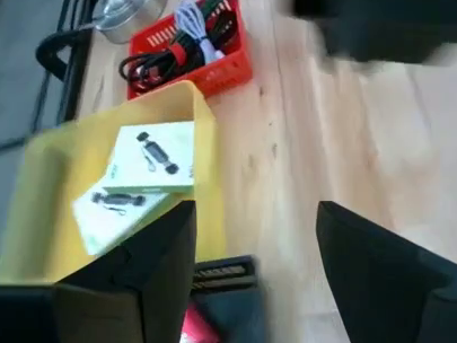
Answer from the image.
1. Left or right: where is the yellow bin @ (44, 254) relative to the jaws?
Left.
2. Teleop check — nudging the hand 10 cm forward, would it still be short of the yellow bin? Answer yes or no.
Yes.
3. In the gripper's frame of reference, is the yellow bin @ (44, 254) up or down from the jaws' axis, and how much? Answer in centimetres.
Down by 21.2 cm.
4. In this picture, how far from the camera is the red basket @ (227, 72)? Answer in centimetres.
40.4 cm.
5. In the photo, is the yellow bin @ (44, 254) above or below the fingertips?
Below.
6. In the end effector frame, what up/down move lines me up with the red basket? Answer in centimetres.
Up by 0.3 cm.
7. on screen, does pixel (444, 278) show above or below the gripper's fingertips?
Below.
